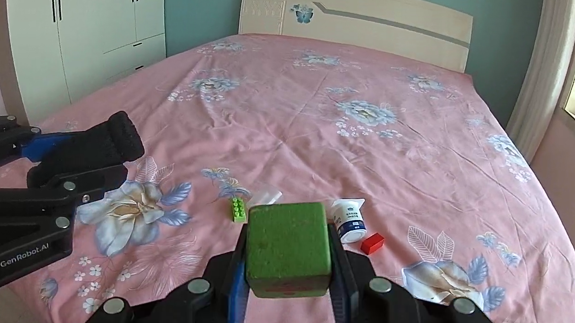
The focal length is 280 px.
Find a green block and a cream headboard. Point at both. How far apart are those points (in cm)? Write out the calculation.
Green block: at (289, 262), depth: about 9.3 cm
Cream headboard: at (427, 32), depth: about 169.2 cm
Gap across the image: about 140.5 cm
Depth gap = 169.2 - 9.3 = 159.9 cm
Distance = sqrt(gap across the image^2 + depth gap^2) = sqrt(140.5^2 + 159.9^2) = 212.9 cm
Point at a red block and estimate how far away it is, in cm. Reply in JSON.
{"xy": [374, 242], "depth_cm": 46.5}
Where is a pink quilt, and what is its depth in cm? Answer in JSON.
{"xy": [320, 121], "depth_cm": 86.2}
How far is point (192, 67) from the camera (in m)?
1.277
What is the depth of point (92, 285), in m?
0.343
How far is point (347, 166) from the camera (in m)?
0.667
